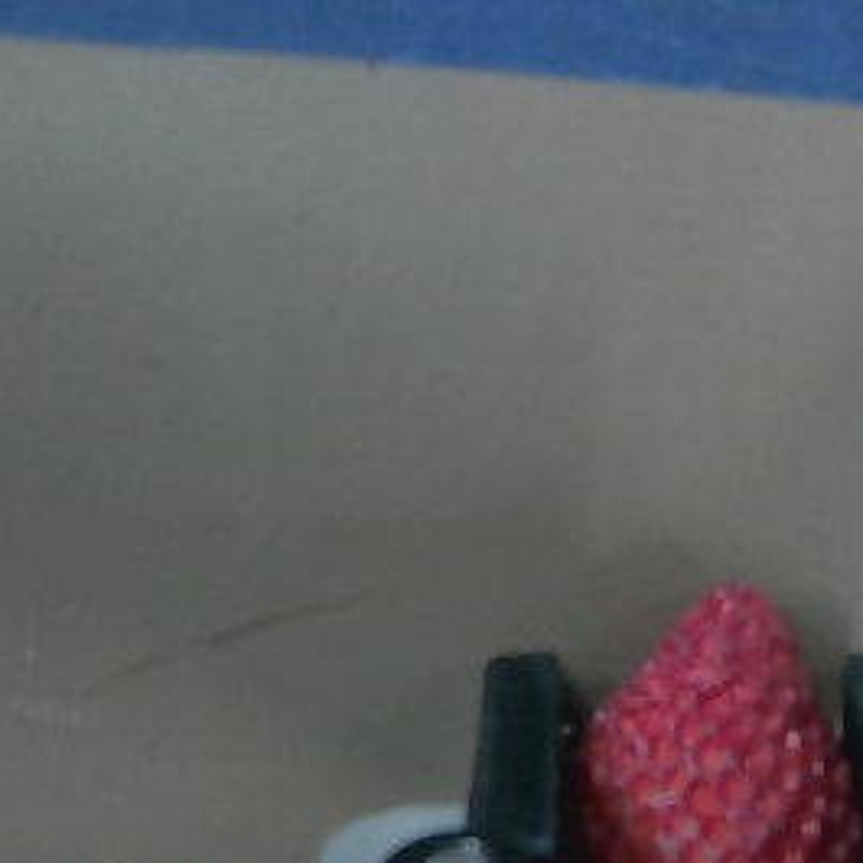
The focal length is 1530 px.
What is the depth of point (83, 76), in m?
0.133
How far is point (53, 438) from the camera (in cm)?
14.4
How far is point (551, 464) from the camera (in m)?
0.148
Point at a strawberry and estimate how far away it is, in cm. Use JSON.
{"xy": [718, 815], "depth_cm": 13.2}
